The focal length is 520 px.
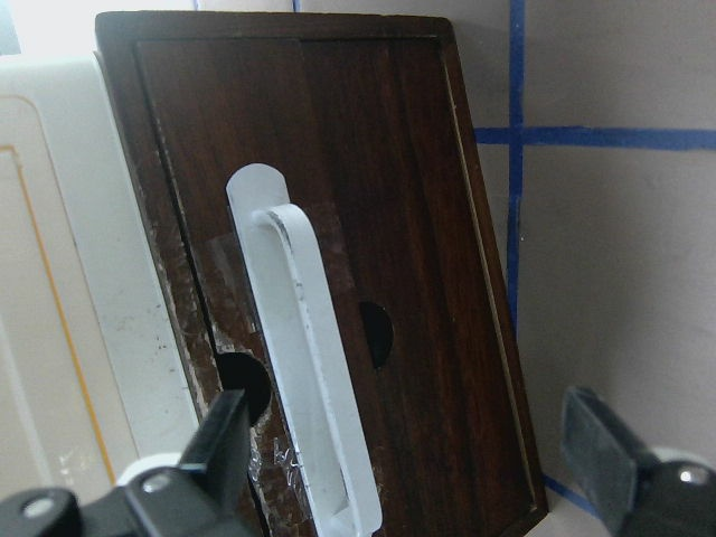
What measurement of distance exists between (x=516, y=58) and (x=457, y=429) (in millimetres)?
219

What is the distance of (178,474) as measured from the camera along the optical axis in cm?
10.0

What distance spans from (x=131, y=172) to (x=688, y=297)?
0.866 feet

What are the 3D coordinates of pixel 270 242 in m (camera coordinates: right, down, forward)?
(-0.044, -0.011, 0.239)

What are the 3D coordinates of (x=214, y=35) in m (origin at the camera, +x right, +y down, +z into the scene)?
(-0.069, -0.105, 0.237)

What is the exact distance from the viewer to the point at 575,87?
27.1 cm

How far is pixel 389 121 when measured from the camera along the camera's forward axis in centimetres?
29.5

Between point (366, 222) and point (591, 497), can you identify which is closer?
point (591, 497)

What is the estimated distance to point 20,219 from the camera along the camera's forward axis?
0.202m

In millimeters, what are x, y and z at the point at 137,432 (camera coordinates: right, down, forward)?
(-98, 71, 223)

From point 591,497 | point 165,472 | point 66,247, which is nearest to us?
point 165,472

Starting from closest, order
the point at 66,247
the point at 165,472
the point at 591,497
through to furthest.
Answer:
the point at 165,472 → the point at 591,497 → the point at 66,247

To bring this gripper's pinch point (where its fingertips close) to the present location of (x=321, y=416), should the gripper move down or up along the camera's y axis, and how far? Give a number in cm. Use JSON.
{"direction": "down", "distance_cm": 3.3}

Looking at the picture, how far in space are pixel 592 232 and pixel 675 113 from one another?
0.072 metres

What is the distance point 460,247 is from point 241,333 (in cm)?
14.8

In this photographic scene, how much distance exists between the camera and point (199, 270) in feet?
0.755

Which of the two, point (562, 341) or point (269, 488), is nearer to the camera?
point (269, 488)

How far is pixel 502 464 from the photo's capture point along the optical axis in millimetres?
337

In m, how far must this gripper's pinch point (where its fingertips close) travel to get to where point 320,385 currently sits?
0.076

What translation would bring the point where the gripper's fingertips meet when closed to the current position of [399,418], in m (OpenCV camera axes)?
(0.007, 0.047, 0.134)

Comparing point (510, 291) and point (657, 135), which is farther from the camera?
point (510, 291)

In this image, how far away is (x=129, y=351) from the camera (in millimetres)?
222

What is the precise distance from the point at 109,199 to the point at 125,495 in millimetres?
156

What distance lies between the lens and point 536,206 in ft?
1.017

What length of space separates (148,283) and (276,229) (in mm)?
61

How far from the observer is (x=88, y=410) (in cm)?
21.3

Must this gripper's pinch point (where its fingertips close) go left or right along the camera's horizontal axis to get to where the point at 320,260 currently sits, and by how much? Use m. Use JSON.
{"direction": "left", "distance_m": 0.032}
